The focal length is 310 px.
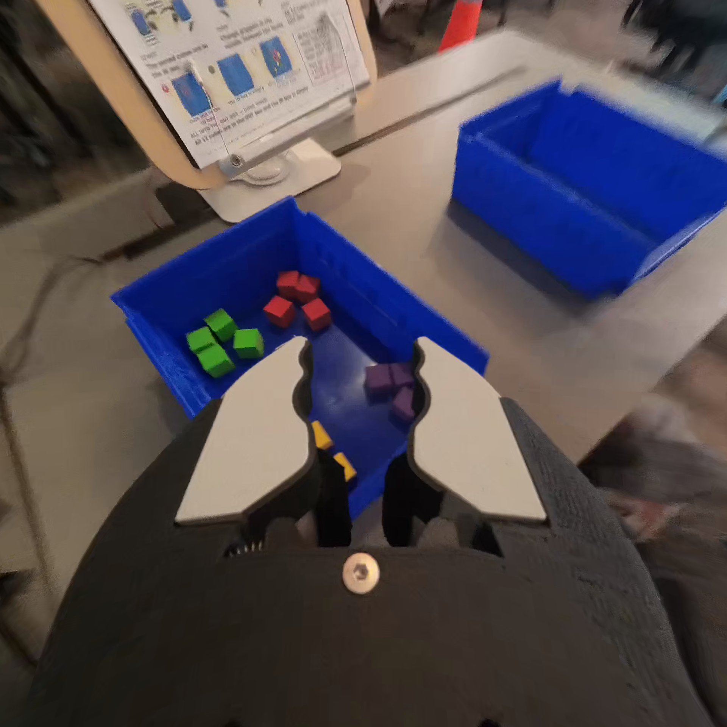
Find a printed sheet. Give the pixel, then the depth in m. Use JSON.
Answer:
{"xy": [251, 67], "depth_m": 0.354}

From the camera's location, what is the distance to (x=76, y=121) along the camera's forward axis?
1882 mm

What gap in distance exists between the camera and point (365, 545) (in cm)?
28.5

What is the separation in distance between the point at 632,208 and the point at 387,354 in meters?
0.44

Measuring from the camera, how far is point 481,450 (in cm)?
7.5

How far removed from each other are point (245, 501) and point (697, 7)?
2615mm

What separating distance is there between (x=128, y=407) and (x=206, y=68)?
0.38 m

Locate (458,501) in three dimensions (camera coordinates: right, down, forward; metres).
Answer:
(0.020, 0.029, 0.064)

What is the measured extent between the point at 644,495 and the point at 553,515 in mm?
459

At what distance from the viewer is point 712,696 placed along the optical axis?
9.13 inches

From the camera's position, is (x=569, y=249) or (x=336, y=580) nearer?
(x=336, y=580)

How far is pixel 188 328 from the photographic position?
360 millimetres

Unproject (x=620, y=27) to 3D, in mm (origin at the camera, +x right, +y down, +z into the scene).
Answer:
(2026, -2647, 2405)

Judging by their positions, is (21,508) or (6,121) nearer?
(21,508)

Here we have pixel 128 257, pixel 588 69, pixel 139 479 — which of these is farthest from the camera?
pixel 588 69

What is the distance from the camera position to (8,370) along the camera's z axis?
36.9cm

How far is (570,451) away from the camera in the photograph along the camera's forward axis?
31.6 centimetres

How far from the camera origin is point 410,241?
453 millimetres
